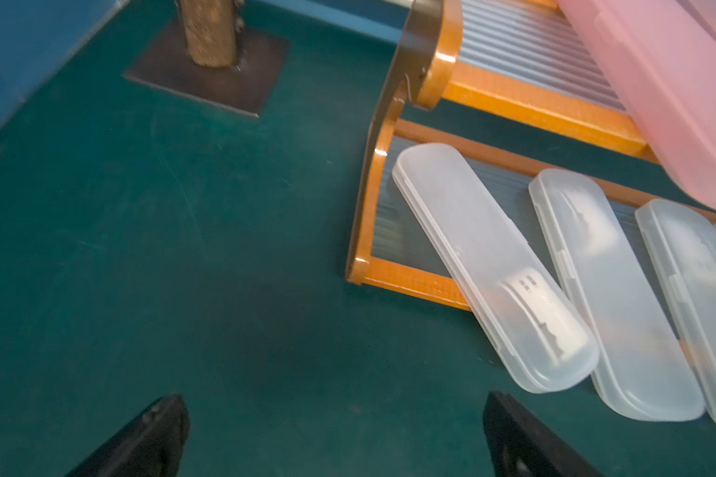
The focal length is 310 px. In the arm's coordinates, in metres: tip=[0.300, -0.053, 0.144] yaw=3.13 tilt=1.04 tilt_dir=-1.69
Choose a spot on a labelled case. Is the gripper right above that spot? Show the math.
Labelled case: pixel (538, 333)
Going straight down, the gripper lands at: (301, 408)
Error right in the image ≈ 0.159 m
Error up in the image ≈ 0.042 m
Image right, in the arm's axes = (cos(yaw), sin(yaw)) = (cos(3.13), sin(3.13)) = (-1.000, 0.012)
Image up, in the arm's axes = (-sin(yaw), cos(yaw)) = (-0.012, -1.000)
Move = error right × image right + error up × image up = 0.159 × (-1.000, 0.012) + 0.042 × (-0.012, -1.000) = (-0.160, -0.040) m
Target = tip + move = (0.300, -0.053) + (-0.160, -0.040) = (0.140, -0.093) m
Distance to move = √((-0.160)² + (-0.040)²) = 0.165 m
Lined up (within 0.02 m)? 0.165 ≥ 0.02, so no
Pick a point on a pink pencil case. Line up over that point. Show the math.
Pink pencil case: pixel (699, 105)
Going straight down, the gripper lands at: (301, 408)
Error right in the image ≈ 0.152 m
Error up in the image ≈ 0.102 m
Image right, in the arm's axes = (cos(yaw), sin(yaw)) = (cos(3.13), sin(3.13)) = (-1.000, 0.012)
Image up, in the arm's axes = (-sin(yaw), cos(yaw)) = (-0.012, -1.000)
Move = error right × image right + error up × image up = 0.152 × (-1.000, 0.012) + 0.102 × (-0.012, -1.000) = (-0.153, -0.100) m
Target = tip + move = (0.300, -0.053) + (-0.153, -0.100) = (0.147, -0.153) m
Distance to move = √((-0.153)² + (-0.100)²) = 0.183 m
Lined up to begin with (within 0.02 m)? 0.183 ≥ 0.02, so no
